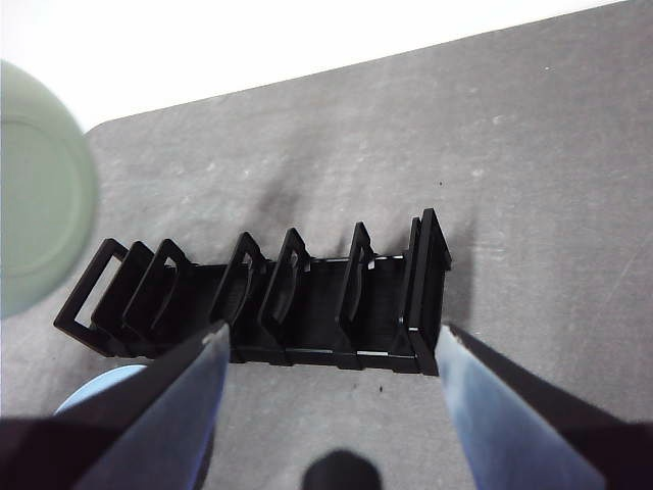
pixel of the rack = (307,307)
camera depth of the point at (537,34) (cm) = 61.2
